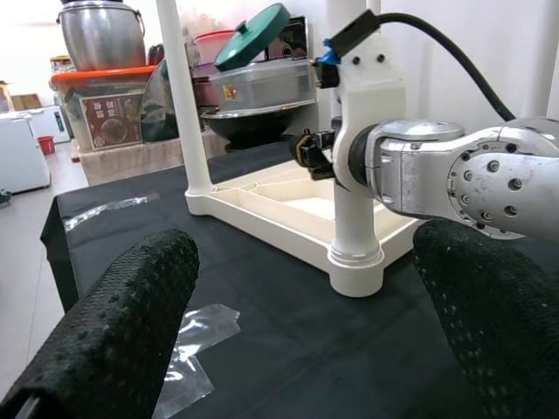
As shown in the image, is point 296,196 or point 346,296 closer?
point 346,296

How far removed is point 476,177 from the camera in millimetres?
180

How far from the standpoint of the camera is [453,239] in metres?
0.09

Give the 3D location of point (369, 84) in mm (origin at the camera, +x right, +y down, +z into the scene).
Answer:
(60, -90, 258)

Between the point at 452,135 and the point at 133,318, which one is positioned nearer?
the point at 133,318

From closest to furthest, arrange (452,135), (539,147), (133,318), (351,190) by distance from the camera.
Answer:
1. (133,318)
2. (539,147)
3. (452,135)
4. (351,190)

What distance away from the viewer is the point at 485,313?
0.07 m

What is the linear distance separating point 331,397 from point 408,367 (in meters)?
0.06

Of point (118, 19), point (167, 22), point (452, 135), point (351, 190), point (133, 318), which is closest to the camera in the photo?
point (133, 318)

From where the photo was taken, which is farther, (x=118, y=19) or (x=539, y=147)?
(x=118, y=19)

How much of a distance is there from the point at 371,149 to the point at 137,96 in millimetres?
1295

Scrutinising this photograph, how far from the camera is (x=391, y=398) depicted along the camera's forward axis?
0.23 metres

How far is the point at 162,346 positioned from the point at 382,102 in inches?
9.33

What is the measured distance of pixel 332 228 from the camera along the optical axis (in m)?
0.38

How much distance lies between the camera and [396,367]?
253mm

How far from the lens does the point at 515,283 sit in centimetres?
6.7

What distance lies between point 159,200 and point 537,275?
2.132 ft

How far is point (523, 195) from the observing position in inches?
6.36

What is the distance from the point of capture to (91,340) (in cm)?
6.1

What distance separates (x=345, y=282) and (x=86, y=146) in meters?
1.28

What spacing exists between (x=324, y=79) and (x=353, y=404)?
0.22m

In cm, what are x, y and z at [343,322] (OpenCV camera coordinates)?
(4.9, 9.7, 30.3)

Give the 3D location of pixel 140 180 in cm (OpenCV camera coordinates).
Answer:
(-32.8, -6.3, 80.5)
